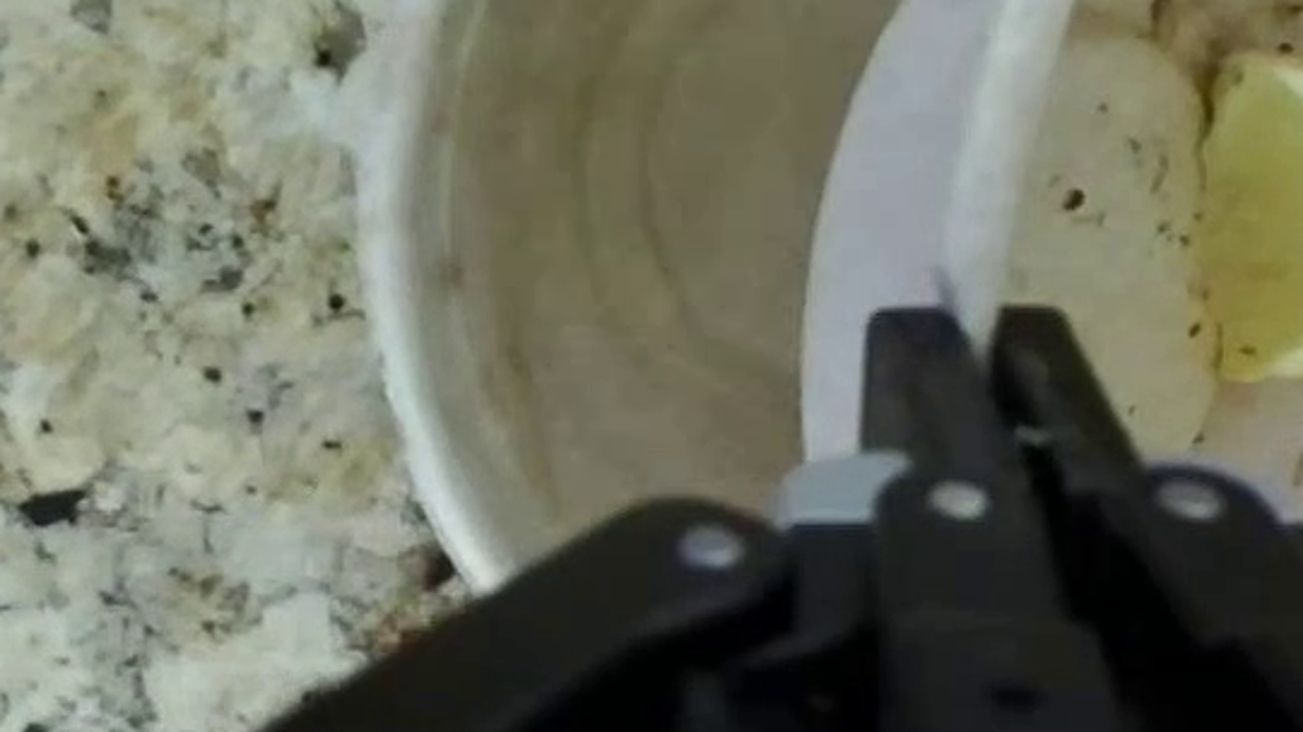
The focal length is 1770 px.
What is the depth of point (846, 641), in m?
0.120
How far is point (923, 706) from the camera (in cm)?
9.6
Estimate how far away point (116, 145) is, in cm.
30.3
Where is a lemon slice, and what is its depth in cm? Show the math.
Pixel: (1284, 241)
Edge pixels: (1287, 56), (1287, 376)
Apparent size = 376 − 56 = 320 px
Real size ≈ 4.5 cm
Depth = focal length × real size / apparent size = 1770 × 4.5 / 320 = 24.9 cm
